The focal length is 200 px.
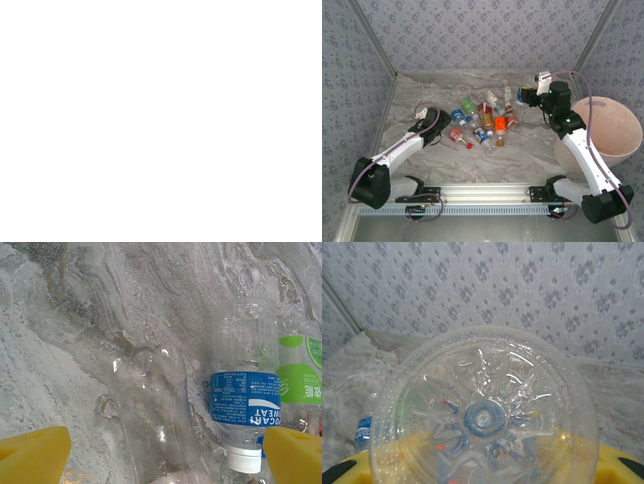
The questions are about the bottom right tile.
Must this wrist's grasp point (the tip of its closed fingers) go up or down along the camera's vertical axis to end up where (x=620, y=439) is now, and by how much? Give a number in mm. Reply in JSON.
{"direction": "down", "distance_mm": 116}

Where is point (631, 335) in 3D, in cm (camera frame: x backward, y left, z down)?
(-46.9, -35.7, -6.8)

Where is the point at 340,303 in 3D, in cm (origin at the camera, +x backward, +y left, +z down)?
(-75.4, 55.4, -23.0)

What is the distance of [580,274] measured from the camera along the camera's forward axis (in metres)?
0.416

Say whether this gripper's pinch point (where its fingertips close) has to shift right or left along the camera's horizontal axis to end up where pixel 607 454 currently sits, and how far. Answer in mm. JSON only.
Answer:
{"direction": "right", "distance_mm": 40}

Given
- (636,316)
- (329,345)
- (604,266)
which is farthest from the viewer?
(329,345)

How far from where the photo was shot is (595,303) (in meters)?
0.446

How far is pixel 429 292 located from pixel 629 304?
516 mm

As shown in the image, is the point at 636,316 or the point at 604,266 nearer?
the point at 604,266

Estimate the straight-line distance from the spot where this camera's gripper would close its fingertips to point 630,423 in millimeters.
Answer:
445

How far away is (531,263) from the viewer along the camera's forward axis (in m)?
0.434

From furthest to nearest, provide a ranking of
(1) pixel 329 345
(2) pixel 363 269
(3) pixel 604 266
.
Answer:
(1) pixel 329 345 > (2) pixel 363 269 > (3) pixel 604 266

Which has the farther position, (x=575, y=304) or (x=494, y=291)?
(x=494, y=291)

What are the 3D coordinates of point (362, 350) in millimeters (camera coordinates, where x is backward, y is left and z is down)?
(-706, 437, -46)

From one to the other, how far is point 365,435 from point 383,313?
487 millimetres

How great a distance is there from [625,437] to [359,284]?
86.3 cm

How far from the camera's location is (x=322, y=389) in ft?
1.952

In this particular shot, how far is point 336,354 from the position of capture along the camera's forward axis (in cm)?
71.0

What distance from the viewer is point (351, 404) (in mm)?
537

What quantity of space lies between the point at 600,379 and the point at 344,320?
0.935 m

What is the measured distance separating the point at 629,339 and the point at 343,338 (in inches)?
38.99

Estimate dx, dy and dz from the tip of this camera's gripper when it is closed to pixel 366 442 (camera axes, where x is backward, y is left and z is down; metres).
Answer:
(-0.306, 0.242, 0.127)

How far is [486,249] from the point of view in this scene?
0.446m

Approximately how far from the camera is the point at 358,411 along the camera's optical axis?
0.519 meters

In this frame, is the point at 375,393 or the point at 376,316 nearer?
the point at 375,393

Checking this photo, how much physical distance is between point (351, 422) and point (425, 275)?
0.436 meters

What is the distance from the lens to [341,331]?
0.792 metres
